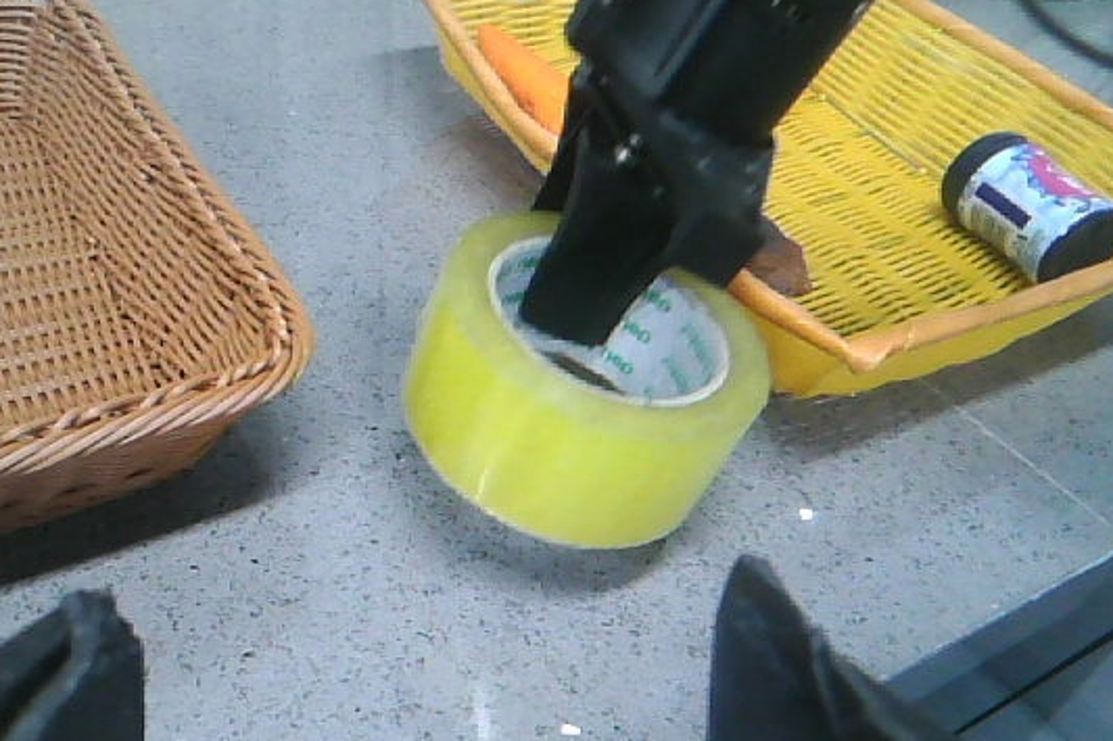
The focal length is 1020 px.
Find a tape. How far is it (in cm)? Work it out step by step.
Position in the image: (583, 464)
Edge pixels: (424, 321), (724, 457)
Size in pixels = √((724 − 424)² + (457 − 321)²) = 329 px
Real size ≈ 10.2 cm
Distance from the camera = focal length × real size ÷ size in pixels = 1020 × 10.2 ÷ 329 = 31.6 cm
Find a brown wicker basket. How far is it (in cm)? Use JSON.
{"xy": [36, 312], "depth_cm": 40.9}
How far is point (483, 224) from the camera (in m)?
0.34
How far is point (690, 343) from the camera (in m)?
0.34
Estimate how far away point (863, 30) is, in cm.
61.6
